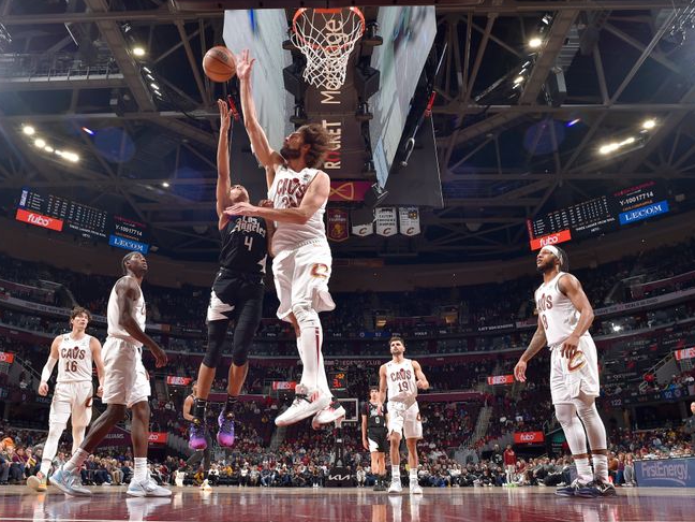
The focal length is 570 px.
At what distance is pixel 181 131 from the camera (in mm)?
18881

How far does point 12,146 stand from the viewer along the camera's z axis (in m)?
20.2

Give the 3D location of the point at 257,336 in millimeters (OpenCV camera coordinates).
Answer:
(-5481, 4616, 34590)

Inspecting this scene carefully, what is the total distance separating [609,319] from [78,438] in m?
29.4

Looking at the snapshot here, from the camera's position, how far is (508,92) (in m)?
17.1

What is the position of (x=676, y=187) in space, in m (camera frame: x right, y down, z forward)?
(16.11, -3.61, 28.38)

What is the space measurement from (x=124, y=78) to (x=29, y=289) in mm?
17878

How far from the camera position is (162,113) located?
55.5 ft

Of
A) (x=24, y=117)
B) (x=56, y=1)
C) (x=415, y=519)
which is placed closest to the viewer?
(x=415, y=519)

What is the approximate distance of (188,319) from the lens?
109 ft

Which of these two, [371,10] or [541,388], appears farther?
[541,388]

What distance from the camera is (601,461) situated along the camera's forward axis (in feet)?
18.7

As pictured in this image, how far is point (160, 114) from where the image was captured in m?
17.0

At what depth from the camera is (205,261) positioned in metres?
36.1

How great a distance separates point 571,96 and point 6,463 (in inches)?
775

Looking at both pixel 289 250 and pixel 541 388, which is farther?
pixel 541 388

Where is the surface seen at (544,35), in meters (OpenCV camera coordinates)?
(4.90, -5.60, 14.29)

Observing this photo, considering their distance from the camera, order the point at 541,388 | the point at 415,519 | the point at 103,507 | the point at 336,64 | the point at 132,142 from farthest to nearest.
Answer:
the point at 541,388
the point at 132,142
the point at 336,64
the point at 103,507
the point at 415,519

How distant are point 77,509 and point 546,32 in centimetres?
1445

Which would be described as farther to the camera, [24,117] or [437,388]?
[437,388]

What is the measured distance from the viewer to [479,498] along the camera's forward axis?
626cm

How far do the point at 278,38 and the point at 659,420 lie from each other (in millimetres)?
26136

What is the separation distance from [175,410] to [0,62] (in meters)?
19.0
